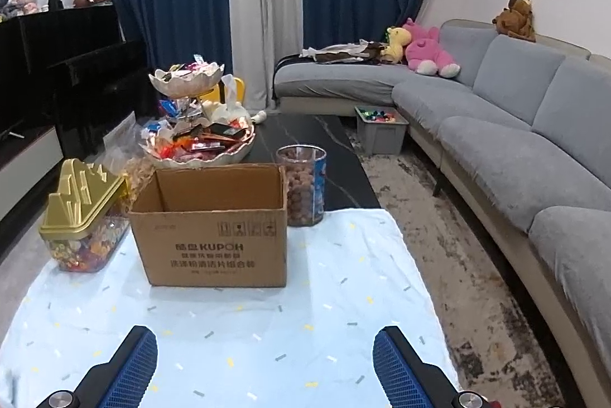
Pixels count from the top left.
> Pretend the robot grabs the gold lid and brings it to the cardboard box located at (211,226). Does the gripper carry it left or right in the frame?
Right
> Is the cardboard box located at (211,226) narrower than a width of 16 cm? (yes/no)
No
